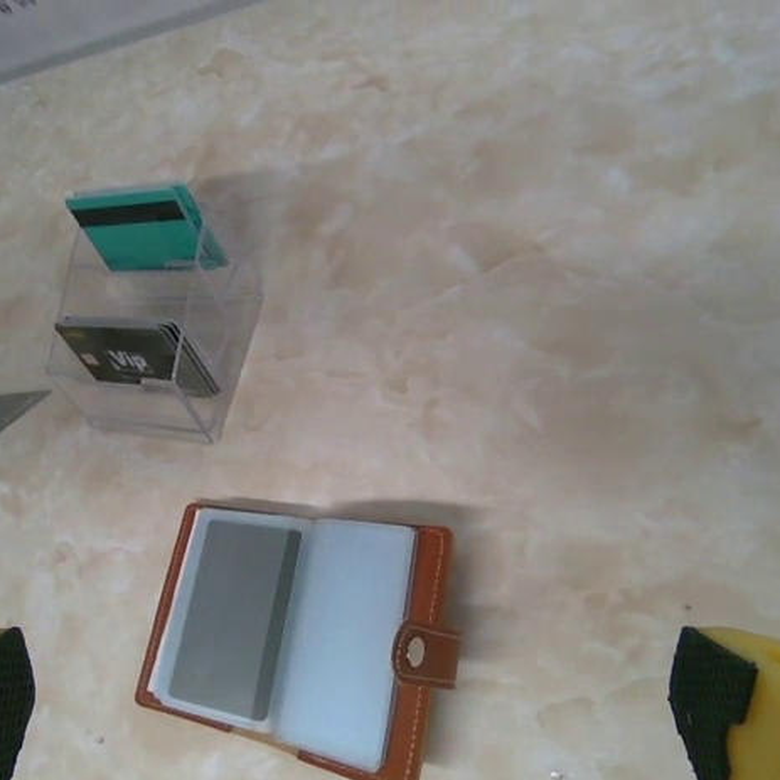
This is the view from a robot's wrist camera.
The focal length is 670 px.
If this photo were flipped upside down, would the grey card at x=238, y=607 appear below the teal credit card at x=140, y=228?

no

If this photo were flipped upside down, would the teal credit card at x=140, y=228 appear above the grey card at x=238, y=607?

no

